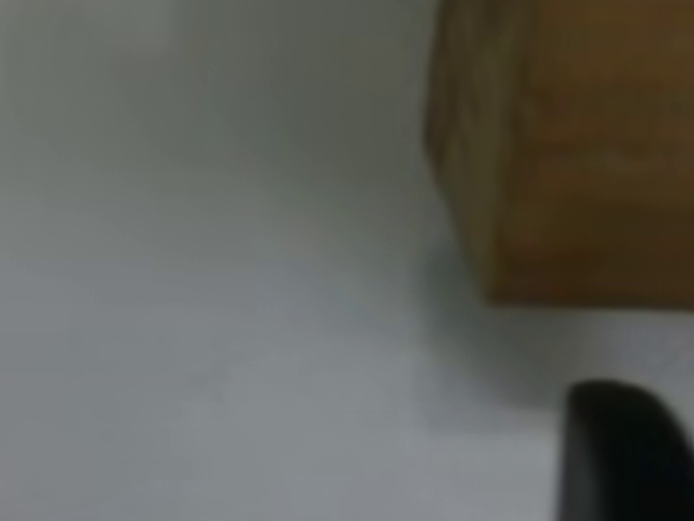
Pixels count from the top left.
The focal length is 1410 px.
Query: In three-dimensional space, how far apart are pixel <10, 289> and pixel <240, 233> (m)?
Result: 0.023 m.
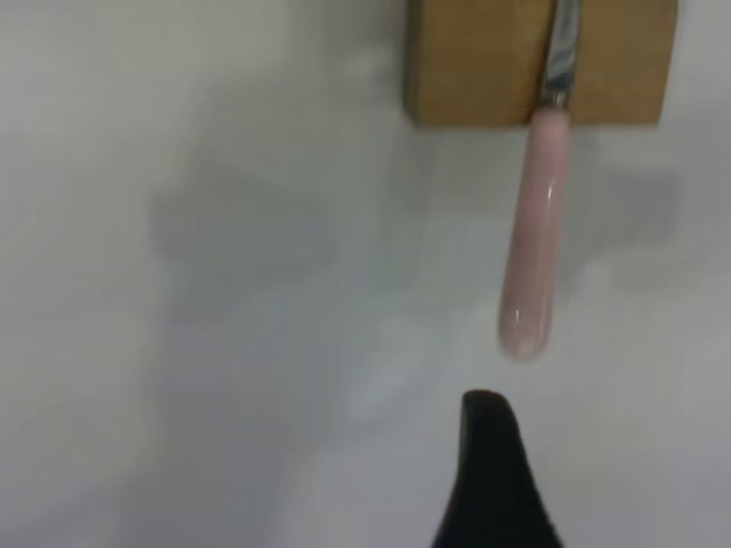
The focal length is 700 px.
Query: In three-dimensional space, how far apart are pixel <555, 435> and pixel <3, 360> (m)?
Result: 0.211 m.
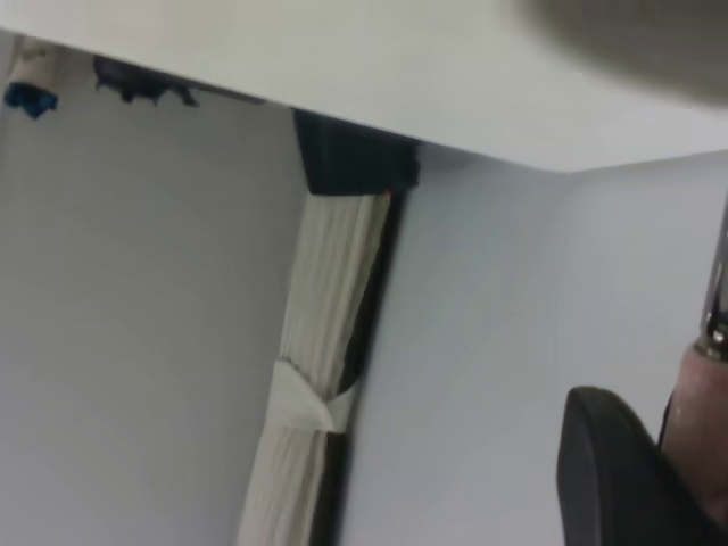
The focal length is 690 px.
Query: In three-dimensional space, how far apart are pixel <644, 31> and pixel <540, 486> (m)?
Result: 0.420 m.
